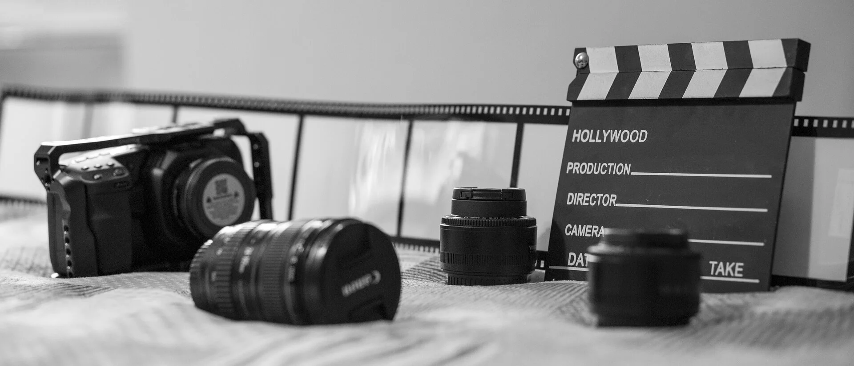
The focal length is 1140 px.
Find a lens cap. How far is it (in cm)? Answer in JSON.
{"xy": [352, 274], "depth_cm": 74.2}
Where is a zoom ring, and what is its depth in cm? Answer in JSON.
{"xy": [277, 274], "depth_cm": 73.3}
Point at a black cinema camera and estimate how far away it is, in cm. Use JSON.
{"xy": [148, 196], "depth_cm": 99.1}
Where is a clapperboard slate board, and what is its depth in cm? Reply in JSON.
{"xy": [679, 152], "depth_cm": 91.5}
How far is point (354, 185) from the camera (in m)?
1.204
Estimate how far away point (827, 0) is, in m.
0.973
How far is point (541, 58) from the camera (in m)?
1.117
